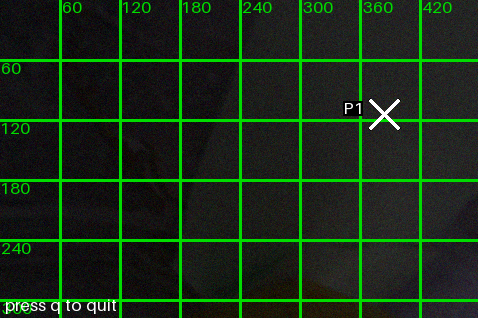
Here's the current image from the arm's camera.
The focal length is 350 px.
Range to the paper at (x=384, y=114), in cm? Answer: 7.1 centimetres
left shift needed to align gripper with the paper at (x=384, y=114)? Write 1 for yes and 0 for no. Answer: 0
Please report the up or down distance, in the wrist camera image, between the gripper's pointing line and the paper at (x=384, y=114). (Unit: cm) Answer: Up by 5.1 centimetres
